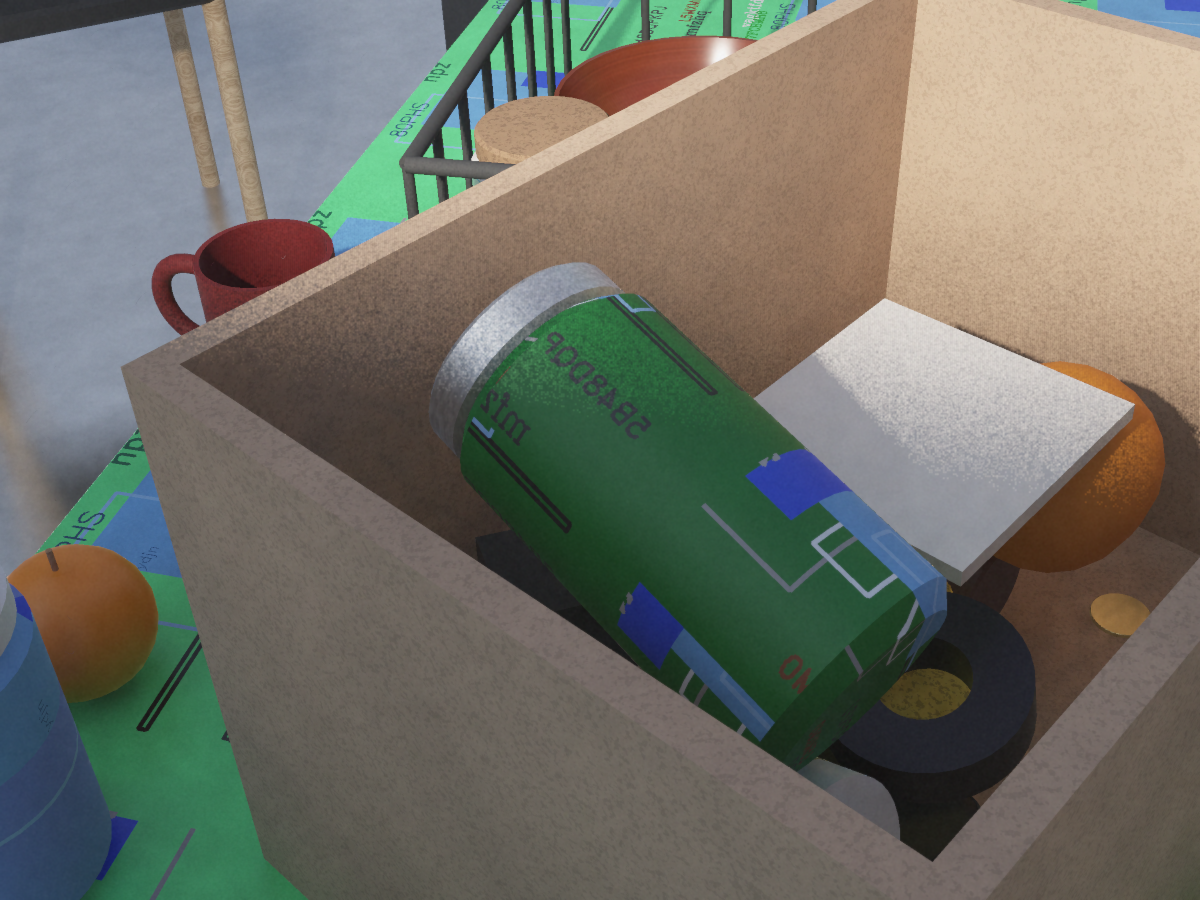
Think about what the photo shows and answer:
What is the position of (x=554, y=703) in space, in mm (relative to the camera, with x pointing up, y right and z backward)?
(-54, -10, -310)

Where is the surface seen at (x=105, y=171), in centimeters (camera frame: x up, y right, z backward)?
(44.5, -79.1, -232.3)

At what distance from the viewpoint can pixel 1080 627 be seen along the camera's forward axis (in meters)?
0.602

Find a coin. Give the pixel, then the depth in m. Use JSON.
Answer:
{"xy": [1118, 614], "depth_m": 0.605}

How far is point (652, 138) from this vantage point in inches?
19.85

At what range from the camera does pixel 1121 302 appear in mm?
599

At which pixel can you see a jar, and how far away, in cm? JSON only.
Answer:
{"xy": [683, 512], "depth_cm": 36.2}

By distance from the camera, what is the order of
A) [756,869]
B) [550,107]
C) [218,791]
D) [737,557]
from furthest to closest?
1. [550,107]
2. [218,791]
3. [737,557]
4. [756,869]

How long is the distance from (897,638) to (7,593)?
0.918 ft

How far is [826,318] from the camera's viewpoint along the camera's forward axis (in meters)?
0.653

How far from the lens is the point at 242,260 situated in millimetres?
742

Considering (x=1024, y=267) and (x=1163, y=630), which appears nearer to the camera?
(x=1163, y=630)

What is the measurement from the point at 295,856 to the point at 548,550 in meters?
0.184

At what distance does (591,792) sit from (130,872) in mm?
279

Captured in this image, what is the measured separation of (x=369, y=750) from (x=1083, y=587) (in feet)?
1.145

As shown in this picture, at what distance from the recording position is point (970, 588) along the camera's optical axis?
0.570 m

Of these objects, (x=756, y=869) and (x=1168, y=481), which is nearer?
(x=756, y=869)

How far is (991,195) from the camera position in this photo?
0.618 meters

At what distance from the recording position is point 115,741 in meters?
0.575
